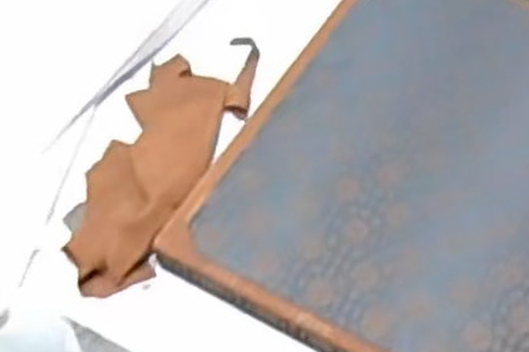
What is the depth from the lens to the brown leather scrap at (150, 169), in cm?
85.0
